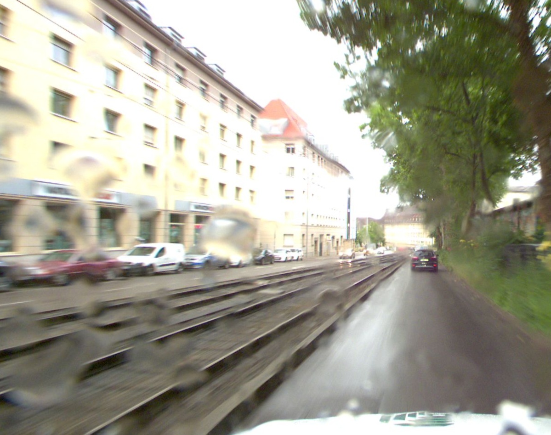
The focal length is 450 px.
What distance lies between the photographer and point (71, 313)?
12360 millimetres

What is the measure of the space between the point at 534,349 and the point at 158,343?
259 inches

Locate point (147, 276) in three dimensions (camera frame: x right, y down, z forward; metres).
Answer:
(-6.24, 3.17, 26.36)

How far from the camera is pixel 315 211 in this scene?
67648mm

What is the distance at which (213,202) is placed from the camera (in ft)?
143

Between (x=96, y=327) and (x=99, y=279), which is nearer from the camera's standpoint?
(x=96, y=327)

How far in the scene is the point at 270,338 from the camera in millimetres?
8768

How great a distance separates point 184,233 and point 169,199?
370 centimetres

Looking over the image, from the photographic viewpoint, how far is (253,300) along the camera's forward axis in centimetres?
1470

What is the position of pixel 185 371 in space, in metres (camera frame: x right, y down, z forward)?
(-1.24, 2.30, 7.28)

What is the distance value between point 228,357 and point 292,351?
1.05m

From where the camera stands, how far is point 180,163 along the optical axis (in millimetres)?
39373

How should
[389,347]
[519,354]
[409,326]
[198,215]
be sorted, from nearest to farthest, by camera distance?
[519,354] → [389,347] → [409,326] → [198,215]

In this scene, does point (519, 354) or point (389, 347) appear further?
point (389, 347)

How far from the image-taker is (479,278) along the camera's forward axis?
14.6m

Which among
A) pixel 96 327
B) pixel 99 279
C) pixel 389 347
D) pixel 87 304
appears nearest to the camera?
pixel 389 347

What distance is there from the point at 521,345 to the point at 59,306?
1265cm

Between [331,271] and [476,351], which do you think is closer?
[476,351]

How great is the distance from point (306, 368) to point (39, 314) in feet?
30.6

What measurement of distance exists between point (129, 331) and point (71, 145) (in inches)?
844

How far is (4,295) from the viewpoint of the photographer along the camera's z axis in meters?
18.8

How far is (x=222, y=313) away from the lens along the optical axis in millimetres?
12040

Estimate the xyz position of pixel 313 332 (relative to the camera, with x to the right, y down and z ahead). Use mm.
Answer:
(808, 2345, 9276)
